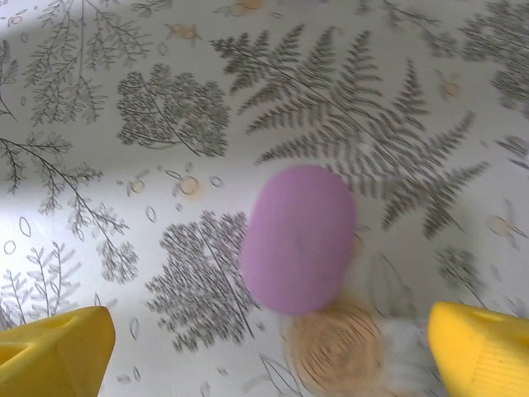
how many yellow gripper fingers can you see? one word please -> two
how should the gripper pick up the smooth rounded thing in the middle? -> gently, by its opposite sides
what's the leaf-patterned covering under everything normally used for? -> covering and protecting a table
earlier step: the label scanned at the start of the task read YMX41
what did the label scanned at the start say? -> YMX41
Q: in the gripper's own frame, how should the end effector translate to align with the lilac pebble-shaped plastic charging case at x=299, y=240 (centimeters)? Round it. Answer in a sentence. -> The move is 1 centimetre to the right and 1 centimetre up.
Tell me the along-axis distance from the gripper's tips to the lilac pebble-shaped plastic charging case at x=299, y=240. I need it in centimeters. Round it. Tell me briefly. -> About 3 centimetres.
